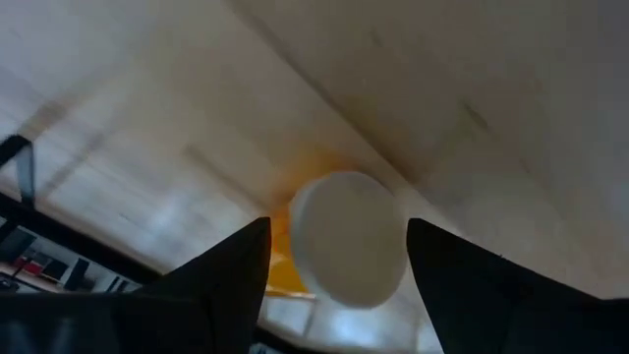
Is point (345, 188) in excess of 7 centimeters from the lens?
Yes

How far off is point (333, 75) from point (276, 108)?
About 2.4 centimeters

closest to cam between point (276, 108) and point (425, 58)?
Point (425, 58)

